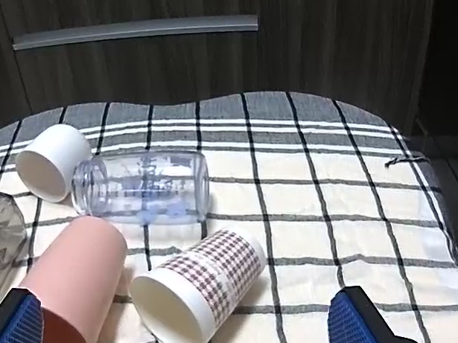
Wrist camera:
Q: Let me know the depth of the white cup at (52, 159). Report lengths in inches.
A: Close to 18 in.
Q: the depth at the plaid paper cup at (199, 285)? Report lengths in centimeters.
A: 31 cm.
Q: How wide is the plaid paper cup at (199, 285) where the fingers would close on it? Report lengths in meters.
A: Roughly 0.06 m.
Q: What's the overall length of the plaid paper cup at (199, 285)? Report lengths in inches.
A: I'd say 4 in.
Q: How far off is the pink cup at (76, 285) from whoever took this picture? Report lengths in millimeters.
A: The depth is 323 mm.
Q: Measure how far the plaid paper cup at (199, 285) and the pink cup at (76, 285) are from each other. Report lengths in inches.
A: Estimated: 4 in.
